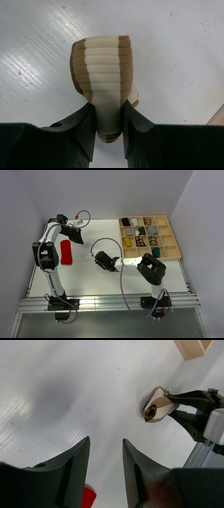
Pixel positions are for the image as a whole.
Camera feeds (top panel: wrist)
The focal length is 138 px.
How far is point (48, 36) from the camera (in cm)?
13.7
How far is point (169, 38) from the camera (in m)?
0.170
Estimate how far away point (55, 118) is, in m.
0.150
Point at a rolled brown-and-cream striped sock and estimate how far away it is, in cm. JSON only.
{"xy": [105, 66], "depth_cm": 9.9}
